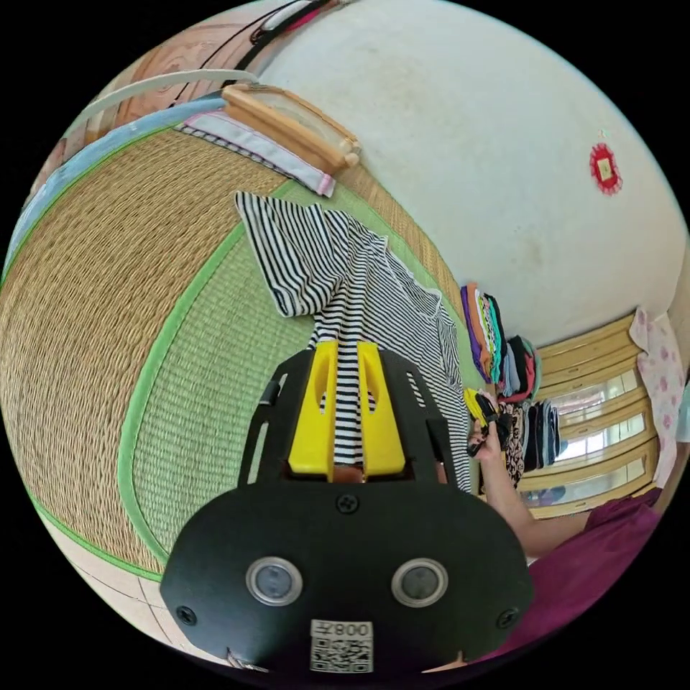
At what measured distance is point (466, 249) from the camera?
99.9 cm

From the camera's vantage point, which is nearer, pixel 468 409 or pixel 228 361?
pixel 228 361

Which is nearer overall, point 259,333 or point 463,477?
point 259,333

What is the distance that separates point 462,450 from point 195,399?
0.774 metres

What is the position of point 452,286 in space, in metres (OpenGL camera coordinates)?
(0.624, 0.384, -1.083)

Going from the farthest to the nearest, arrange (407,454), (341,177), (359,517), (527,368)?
(527,368), (341,177), (407,454), (359,517)

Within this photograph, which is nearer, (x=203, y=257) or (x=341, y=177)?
(x=203, y=257)

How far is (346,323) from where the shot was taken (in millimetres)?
350

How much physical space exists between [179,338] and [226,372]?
6.5cm

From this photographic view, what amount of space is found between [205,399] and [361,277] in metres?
0.366

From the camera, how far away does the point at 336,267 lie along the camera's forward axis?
37.8cm

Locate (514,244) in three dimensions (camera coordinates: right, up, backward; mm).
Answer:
(994, 630, -855)

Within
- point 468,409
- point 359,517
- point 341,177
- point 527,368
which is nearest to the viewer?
point 359,517

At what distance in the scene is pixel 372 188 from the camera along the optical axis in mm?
672

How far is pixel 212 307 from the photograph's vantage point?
0.669 feet

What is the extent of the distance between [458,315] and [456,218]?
530 mm

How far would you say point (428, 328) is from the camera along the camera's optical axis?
62.9cm

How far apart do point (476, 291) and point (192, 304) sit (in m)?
1.461

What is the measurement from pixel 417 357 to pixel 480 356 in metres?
0.748

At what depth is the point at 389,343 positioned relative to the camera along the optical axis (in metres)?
0.443

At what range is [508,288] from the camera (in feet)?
3.815

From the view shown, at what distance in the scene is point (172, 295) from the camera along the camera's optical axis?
0.173 metres

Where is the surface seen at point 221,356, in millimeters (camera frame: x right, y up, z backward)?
(-142, -6, -200)
